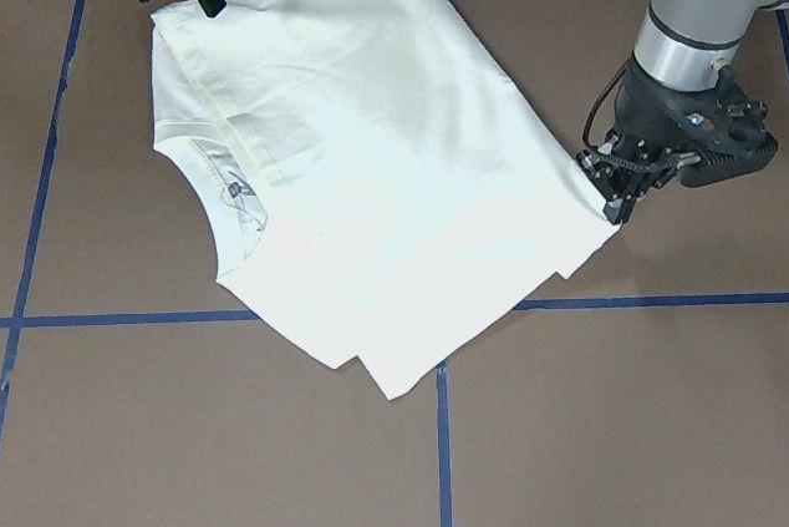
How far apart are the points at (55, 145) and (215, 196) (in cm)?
18.1
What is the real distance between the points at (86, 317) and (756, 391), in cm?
63.7
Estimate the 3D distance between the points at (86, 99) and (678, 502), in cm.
72.3
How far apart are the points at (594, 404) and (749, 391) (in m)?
0.149
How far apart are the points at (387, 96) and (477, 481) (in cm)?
40.5
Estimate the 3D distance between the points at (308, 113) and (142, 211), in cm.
19.2
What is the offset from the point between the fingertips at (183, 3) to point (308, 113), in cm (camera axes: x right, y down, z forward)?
9.5, 9.5, 10.0
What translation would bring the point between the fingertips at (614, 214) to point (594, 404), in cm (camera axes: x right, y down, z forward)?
-2.1, 17.6, -2.1
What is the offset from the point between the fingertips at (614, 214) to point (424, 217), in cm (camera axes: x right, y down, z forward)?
-18.5, 0.3, 3.9
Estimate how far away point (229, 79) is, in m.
0.922
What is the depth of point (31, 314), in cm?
81.3
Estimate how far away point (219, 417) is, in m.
0.781
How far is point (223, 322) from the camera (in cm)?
81.6
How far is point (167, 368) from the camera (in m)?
0.799
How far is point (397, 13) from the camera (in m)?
0.955
